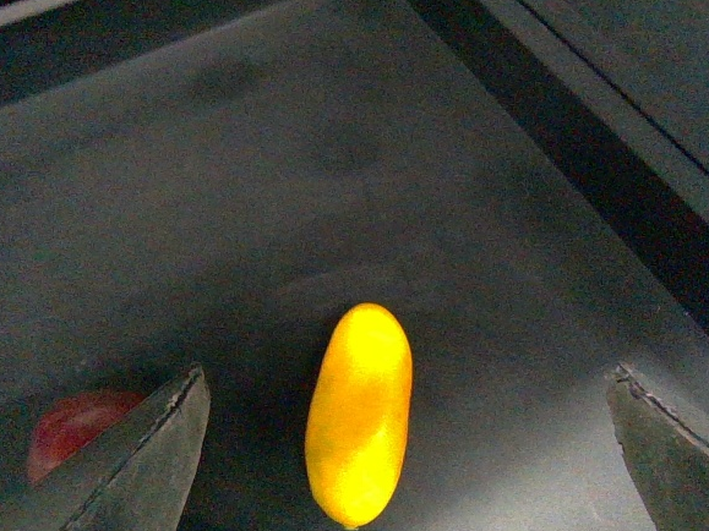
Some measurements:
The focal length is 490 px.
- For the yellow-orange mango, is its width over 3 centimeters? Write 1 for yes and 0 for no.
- 1
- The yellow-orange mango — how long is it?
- 12 centimeters
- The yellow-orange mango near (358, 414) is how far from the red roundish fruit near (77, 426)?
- 15 centimeters
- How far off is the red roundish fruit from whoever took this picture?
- 26 centimeters
